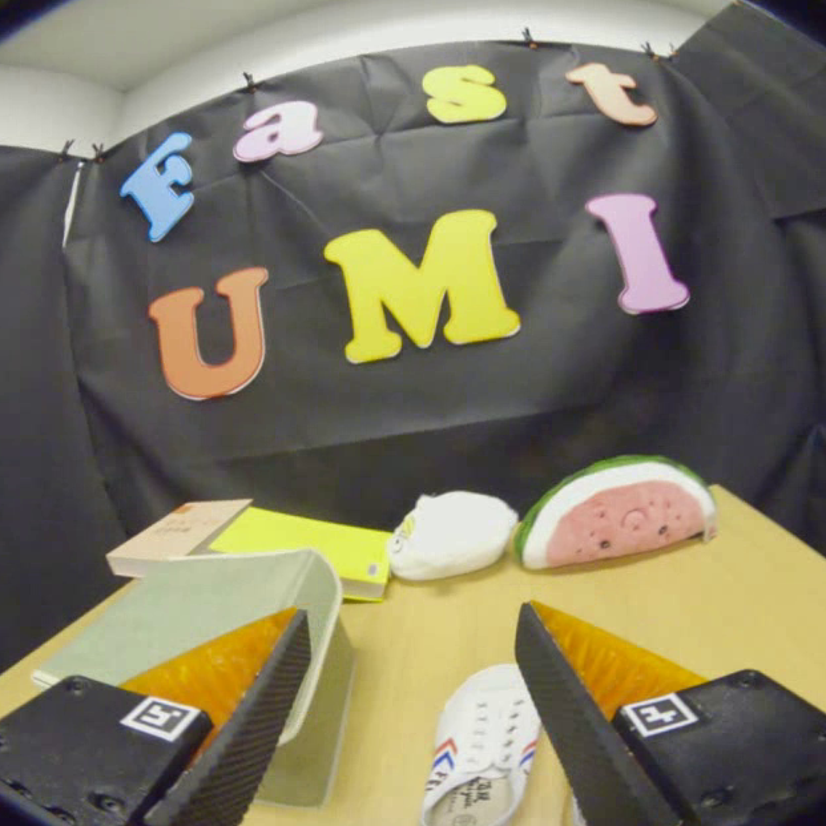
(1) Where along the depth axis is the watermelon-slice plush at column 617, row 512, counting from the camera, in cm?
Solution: It's roughly 51.2 centimetres from the lens.
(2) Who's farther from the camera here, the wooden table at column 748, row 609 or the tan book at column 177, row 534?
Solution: The tan book, I'd say.
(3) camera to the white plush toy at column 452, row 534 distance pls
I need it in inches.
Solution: Somewhere near 22.0 inches.
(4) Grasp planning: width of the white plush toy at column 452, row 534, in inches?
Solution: 7.4 inches wide.
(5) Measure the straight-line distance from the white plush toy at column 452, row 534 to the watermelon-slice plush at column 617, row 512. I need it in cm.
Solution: Around 22.4 centimetres.
